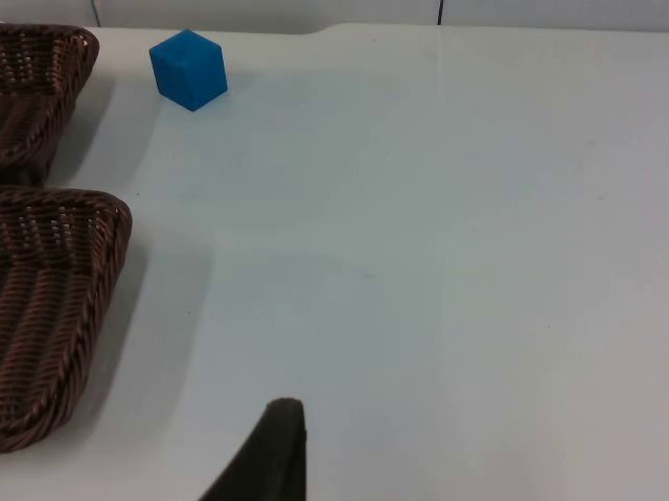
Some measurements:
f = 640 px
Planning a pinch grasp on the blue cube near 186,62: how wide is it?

About 7.2 cm across.

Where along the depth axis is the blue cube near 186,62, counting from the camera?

About 59.4 cm.

